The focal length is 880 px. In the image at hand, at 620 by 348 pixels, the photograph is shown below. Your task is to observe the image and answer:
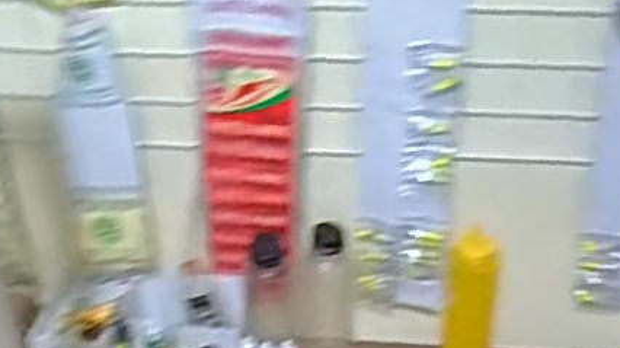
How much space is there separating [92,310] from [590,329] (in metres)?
0.60

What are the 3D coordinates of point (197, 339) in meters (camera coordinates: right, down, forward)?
(-0.140, 0.205, 1.083)

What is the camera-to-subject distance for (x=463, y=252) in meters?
1.02

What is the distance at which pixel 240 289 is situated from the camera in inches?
42.03

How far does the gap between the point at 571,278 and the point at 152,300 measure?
50.8 centimetres

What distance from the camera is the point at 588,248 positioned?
3.279 feet

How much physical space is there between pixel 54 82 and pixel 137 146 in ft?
0.37

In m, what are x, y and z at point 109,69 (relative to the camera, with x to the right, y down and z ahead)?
(-0.213, -0.111, 0.932)

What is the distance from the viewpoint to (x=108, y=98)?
945mm

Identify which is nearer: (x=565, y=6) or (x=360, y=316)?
(x=565, y=6)

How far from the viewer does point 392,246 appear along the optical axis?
101.1 centimetres

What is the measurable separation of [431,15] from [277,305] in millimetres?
437

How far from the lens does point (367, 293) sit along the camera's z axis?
107.6cm

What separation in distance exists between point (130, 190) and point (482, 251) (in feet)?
1.35

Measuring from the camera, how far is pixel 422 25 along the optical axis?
86.1 cm

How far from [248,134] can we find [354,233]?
18.1 centimetres

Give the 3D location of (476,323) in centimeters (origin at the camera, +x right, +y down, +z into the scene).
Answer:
(20.2, 18.2, 106.4)

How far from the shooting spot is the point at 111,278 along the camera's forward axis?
1077mm

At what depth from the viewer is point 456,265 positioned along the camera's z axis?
102.4cm

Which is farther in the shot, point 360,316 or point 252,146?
point 360,316
